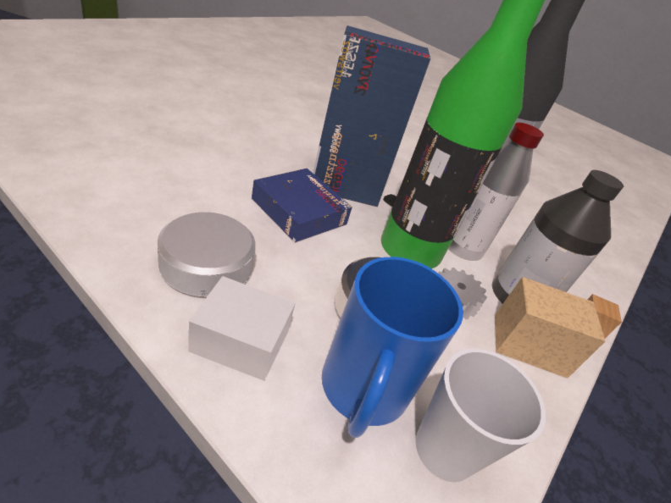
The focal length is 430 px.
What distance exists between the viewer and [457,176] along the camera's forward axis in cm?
40.1

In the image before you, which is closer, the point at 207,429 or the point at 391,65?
the point at 207,429

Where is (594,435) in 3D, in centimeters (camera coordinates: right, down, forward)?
(78.2, 55.7, 129.9)

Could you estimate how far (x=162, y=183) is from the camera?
1.604 ft

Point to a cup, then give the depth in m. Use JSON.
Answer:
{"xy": [486, 405], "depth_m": 0.314}

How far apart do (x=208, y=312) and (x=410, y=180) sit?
0.235 meters

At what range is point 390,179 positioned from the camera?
61.5 centimetres

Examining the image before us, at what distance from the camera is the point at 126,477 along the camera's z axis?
0.937 m

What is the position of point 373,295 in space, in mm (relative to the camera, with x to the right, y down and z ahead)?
(29, 34, 333)

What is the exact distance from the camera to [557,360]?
0.396 meters

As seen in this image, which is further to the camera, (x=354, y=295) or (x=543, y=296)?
(x=543, y=296)

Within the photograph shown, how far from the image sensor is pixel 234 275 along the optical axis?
0.374 meters

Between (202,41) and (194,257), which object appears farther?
(202,41)

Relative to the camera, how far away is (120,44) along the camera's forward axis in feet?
2.487

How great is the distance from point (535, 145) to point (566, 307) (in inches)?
6.36

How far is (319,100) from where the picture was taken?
775mm

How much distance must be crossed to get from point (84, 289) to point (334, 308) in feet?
0.704

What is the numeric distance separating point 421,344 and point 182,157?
0.406 meters

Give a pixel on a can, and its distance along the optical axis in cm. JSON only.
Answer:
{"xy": [204, 251], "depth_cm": 37.3}

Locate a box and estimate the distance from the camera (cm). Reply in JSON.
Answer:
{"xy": [368, 113], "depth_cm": 47.6}
